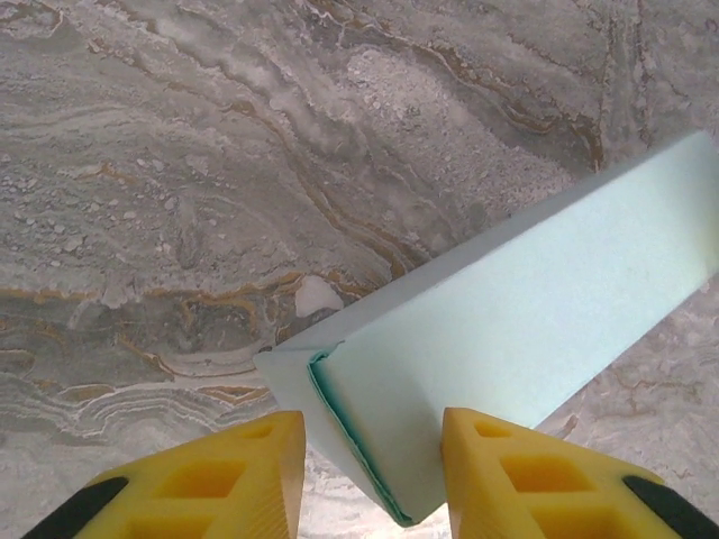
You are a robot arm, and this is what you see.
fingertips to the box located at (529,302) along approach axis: 0.028 meters.
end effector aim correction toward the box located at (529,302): 0.040 meters to the right, 0.016 meters up.
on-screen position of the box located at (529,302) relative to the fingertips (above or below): Above.
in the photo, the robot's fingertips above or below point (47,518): Above.
